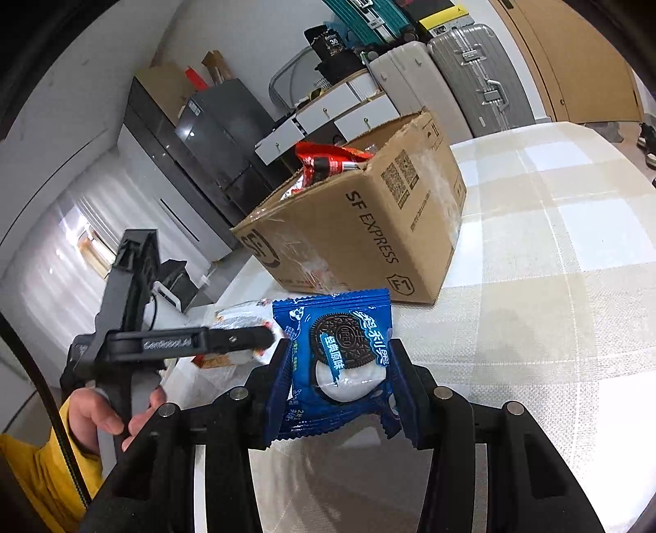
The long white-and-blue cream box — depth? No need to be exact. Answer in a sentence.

I can't find the long white-and-blue cream box in this picture.

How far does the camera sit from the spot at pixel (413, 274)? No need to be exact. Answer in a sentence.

It's about 0.17 m away.

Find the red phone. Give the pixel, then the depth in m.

I don't see any red phone in this image.

